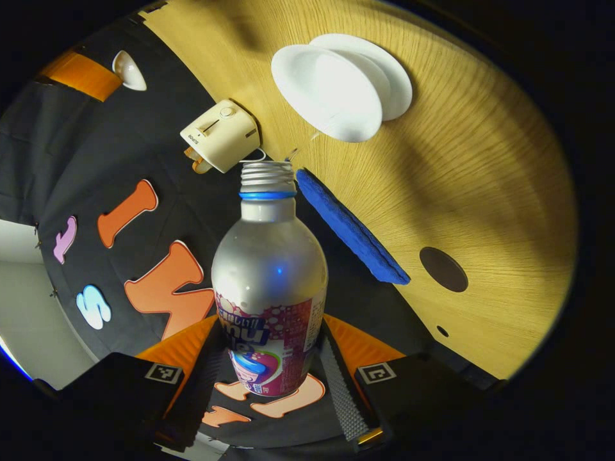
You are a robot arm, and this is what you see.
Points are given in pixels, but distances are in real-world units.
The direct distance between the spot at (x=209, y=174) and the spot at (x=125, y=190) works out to 29.8 cm.
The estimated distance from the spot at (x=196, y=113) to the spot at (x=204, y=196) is 32.5 cm.
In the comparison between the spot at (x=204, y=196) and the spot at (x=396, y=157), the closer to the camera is the spot at (x=396, y=157).
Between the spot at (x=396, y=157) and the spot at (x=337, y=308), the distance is 45.0 cm.
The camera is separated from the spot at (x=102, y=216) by 41.8 cm.
